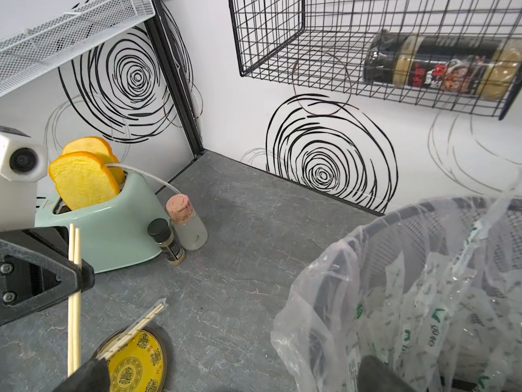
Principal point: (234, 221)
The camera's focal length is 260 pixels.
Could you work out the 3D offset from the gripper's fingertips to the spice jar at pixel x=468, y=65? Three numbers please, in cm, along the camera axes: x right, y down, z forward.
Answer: (18.1, -16.1, 10.4)
